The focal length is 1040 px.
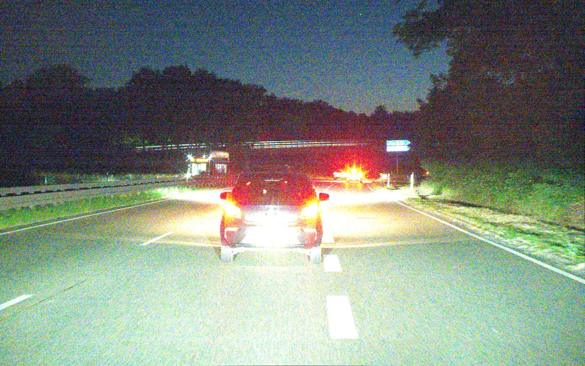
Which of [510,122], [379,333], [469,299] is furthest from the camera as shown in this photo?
[510,122]

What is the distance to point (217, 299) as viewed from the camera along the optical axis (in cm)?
1234

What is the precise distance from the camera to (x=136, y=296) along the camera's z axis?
12.6m

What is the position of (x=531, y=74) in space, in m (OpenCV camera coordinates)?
(8.90, -3.84, 38.60)

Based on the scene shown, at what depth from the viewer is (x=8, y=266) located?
15.9 m

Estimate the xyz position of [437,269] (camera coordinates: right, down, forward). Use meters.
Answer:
(2.28, 1.38, 16.16)

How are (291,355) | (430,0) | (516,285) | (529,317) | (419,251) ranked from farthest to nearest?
(430,0)
(419,251)
(516,285)
(529,317)
(291,355)

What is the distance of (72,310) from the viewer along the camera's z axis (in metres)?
11.3

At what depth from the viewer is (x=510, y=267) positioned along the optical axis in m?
16.4

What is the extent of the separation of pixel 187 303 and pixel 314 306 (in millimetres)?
1458

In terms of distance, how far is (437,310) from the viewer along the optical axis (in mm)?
11458

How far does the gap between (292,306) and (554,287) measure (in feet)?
12.9

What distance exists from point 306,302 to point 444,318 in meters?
1.93

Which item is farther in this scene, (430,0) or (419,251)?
(430,0)

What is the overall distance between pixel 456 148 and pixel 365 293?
42.8m

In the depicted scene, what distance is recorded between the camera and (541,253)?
18988 millimetres

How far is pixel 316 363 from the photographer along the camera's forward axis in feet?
27.3

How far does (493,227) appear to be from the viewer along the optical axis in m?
25.2

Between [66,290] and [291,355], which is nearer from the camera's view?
[291,355]

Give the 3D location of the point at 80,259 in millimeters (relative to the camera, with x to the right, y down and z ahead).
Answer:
(-3471, 1313, 17294)

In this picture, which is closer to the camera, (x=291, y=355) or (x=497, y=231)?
(x=291, y=355)

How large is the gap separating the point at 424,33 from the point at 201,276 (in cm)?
3583

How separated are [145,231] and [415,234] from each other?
6.41 metres
